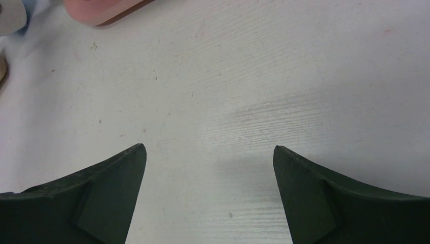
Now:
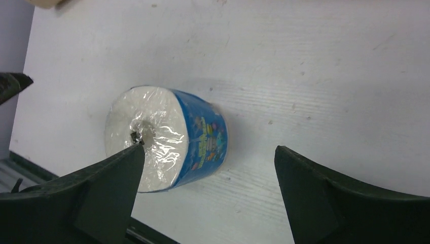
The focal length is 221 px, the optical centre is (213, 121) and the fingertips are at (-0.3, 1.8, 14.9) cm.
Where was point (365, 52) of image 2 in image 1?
[191, 41]
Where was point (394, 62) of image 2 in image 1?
[211, 40]
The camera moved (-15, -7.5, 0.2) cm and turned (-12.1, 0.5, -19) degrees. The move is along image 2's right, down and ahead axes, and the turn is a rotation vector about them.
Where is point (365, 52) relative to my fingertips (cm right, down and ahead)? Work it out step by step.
Same point in image 1: (191, 41)
Lens distortion: small
Corrected for the turn = (191, 41) rotated by (12.1, -0.5, 19) degrees = (225, -20)
Parallax in x = 225 - 365 = -140 px
Pixels from centre = 225 - 213 = 12 px
Depth = (focal length · move right - pixels from centre · move ahead) / parallax = (221 · (-15) - 12 · 0.2) / (-140) = (-3315 - 2.4) / (-140) = -3317.4 / (-140) = 23.7 cm
Right of the camera ≈ 16.6 cm
Down from the camera ≈ -7.6 cm
Offset = (right, down, depth) - fingertips = (16.6, -7.6, 23.7) - (-0.3, 1.8, 14.9) = (16.9, -9.4, 8.8) cm
Would the fingertips close on that exact spot? no
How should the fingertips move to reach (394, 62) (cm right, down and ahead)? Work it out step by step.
Same point in image 1: (211, 40)
Lens distortion: small
Corrected for the turn = (211, 40) rotated by (12.1, -0.5, 19) degrees = (246, -13)
Parallax in x = 246 - 394 = -148 px
Pixels from centre = 246 - 213 = 33 px
Depth = (focal length · move right - pixels from centre · move ahead) / parallax = (221 · (-15) - 33 · 0.2) / (-148) = (-3315 - 6.6) / (-148) = -3321.6 / (-148) = 22.4 cm
Right of the camera ≈ 18.7 cm
Down from the camera ≈ -6.1 cm
Offset = (right, down, depth) - fingertips = (18.7, -6.1, 22.4) - (-0.3, 1.8, 14.9) = (19.0, -7.9, 7.5) cm
Would the fingertips close on that exact spot? no
